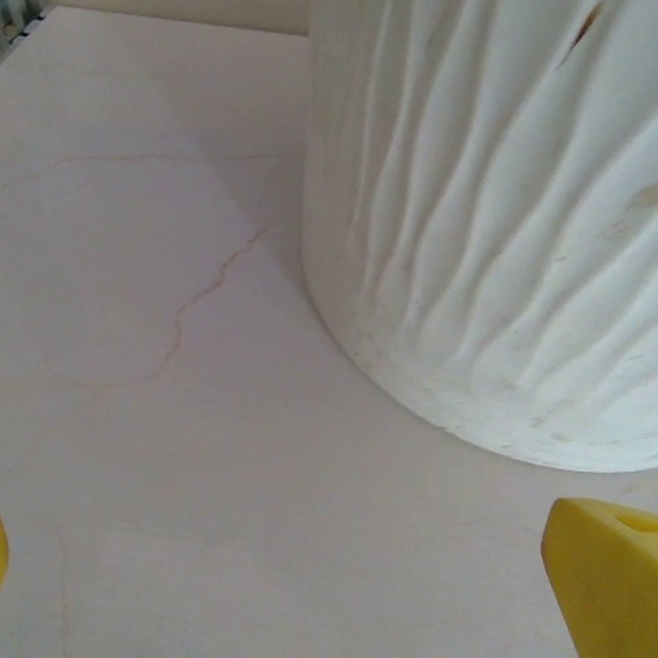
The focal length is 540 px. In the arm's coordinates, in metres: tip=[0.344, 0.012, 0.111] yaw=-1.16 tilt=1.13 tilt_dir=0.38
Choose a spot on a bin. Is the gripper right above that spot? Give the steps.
Bin: pixel (510, 218)
Going straight down, the gripper lands at: (250, 632)
Error right in the image ≈ 0.054 m
Error up in the image ≈ 0.067 m
Image right, in the arm's axes = (cos(yaw), sin(yaw)) = (cos(-1.16), sin(-1.16)) = (0.399, -0.917)
Image up, in the arm's axes = (-sin(yaw), cos(yaw)) = (0.917, 0.399)
Move = error right × image right + error up × image up = 0.054 × (0.399, -0.917) + 0.067 × (0.917, 0.399) = (0.083, -0.023) m
Goal = tip + move = (0.344, 0.012) + (0.083, -0.023) = (0.427, -0.011) m
Distance to move = √(0.083² + (-0.023)²) = 0.086 m
Lined up (within 0.02 m)? 0.086 ≥ 0.02, so no
